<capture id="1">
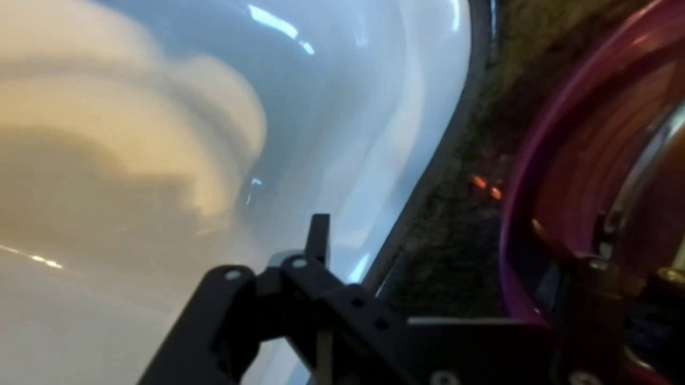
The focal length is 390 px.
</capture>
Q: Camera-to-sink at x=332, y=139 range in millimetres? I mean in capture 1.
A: 316
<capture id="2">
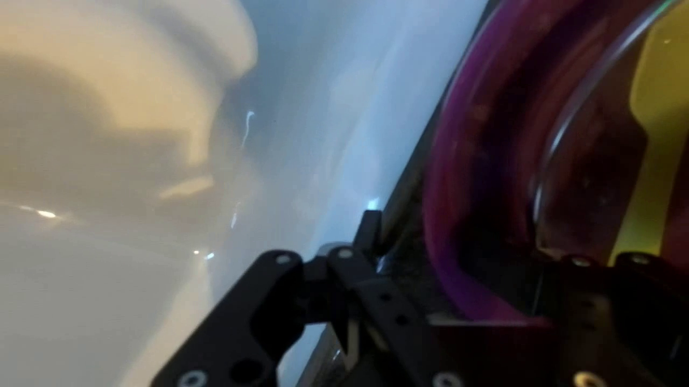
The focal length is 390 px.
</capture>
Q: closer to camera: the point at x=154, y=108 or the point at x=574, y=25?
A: point at x=574, y=25
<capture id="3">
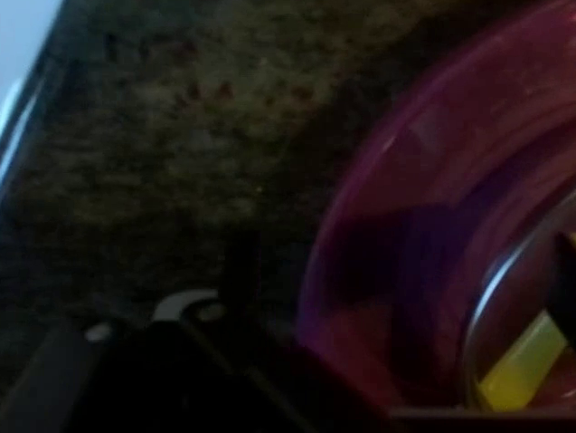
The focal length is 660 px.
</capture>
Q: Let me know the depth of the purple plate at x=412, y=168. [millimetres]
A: 172
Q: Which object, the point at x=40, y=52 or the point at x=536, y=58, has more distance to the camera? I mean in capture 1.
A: point at x=40, y=52
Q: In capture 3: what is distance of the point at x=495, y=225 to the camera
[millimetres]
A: 176
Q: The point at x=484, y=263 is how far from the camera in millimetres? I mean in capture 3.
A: 179
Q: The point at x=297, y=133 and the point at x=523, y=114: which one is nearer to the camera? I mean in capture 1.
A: point at x=523, y=114
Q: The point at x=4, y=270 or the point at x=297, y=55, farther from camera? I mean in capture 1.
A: point at x=4, y=270
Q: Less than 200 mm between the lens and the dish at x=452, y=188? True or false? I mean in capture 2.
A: True.
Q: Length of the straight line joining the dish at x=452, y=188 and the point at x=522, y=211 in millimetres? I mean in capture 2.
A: 28
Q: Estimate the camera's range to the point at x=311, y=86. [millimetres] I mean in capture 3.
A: 167
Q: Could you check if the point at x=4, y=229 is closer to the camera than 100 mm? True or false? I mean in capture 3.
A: False.
